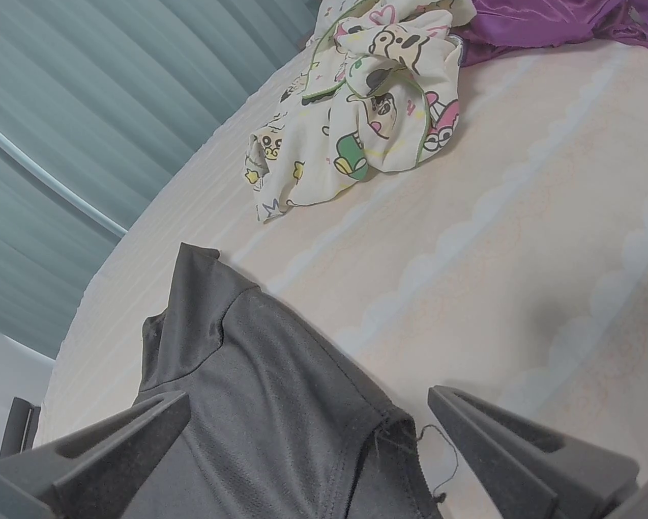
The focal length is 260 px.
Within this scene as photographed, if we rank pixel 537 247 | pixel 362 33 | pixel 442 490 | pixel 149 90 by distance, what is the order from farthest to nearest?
pixel 149 90, pixel 362 33, pixel 537 247, pixel 442 490

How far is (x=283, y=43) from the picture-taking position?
1.14 m

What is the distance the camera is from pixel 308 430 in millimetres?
117

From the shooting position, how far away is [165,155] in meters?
1.21

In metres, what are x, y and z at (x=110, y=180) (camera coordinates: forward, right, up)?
(1.131, -1.152, 0.439)

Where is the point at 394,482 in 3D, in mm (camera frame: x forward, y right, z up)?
(88, 31, -91)

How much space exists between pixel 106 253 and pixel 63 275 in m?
0.39

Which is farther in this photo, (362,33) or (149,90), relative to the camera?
(149,90)

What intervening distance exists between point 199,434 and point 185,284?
128mm

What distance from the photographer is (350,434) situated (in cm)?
10.5

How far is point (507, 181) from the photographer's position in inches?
5.38

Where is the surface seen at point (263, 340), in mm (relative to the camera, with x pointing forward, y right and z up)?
(159, -38, -51)

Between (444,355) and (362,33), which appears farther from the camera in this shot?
(362,33)

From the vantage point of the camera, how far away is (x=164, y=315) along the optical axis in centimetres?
26.7

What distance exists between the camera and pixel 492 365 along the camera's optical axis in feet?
0.32

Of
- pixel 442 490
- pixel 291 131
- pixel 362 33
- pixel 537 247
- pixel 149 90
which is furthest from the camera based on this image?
pixel 149 90

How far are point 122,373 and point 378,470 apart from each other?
36.3 centimetres

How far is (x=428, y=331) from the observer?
121 mm

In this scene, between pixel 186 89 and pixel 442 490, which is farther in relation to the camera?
pixel 186 89

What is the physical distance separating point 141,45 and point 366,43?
1.42 m

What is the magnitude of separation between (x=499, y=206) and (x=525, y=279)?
47 millimetres

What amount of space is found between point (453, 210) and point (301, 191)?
13.1cm

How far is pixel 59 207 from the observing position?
1052 mm
